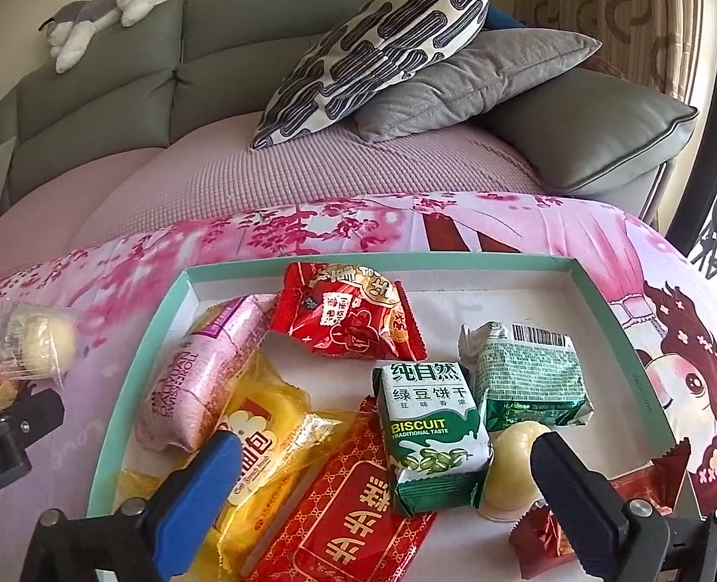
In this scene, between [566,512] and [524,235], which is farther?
[524,235]

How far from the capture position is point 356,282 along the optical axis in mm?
185

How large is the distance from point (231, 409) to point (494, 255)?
0.618ft

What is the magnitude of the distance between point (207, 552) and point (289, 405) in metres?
0.07

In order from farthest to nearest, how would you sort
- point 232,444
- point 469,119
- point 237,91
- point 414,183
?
1. point 237,91
2. point 469,119
3. point 414,183
4. point 232,444

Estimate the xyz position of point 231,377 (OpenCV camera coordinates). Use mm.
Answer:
(-63, 41, 160)

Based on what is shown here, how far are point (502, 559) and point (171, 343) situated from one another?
0.23 metres

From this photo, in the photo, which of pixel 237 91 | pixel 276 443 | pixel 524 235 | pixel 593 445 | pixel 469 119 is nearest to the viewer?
pixel 276 443

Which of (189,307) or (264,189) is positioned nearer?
(189,307)

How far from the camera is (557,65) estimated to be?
382 mm

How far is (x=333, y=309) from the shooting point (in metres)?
0.18

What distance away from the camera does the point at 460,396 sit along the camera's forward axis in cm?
14.4

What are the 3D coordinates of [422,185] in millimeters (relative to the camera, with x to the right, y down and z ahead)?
(73, -125, 392)

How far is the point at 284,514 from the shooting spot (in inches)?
5.03

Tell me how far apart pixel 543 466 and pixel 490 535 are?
0.213ft

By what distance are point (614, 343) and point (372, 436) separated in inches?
6.32

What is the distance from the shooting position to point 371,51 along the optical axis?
1.232ft

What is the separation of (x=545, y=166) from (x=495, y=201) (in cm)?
15.2

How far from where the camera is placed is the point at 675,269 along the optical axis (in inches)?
10.00

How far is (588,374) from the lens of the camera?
0.18 m

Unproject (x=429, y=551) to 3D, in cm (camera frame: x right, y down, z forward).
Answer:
(2.9, 11.1, 11.7)

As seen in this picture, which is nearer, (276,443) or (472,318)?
(276,443)

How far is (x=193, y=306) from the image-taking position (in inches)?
9.40
